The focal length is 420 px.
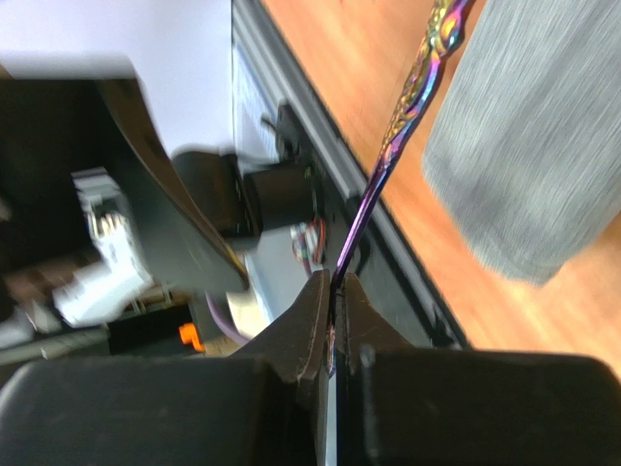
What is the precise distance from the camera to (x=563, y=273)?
0.172 meters

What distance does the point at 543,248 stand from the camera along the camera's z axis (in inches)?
5.54

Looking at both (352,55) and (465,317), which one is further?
(352,55)

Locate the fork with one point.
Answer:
(400, 126)

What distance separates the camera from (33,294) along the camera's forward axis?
0.182m

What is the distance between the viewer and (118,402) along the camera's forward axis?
0.033 meters

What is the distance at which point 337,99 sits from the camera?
335 millimetres

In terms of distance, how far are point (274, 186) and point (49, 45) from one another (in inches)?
14.63

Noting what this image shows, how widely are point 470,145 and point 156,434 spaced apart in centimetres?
17.1

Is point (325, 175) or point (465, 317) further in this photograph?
point (325, 175)

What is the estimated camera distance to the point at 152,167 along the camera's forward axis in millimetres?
192

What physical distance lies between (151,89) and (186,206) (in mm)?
498

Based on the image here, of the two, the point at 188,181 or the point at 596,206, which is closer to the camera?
the point at 596,206

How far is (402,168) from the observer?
0.271 metres

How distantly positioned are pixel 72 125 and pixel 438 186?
0.165 m

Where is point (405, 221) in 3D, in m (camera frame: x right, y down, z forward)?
(0.065, -0.008, 0.282)

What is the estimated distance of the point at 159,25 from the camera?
1.789 feet

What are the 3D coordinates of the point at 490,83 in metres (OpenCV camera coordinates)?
(0.070, -0.058, 0.158)
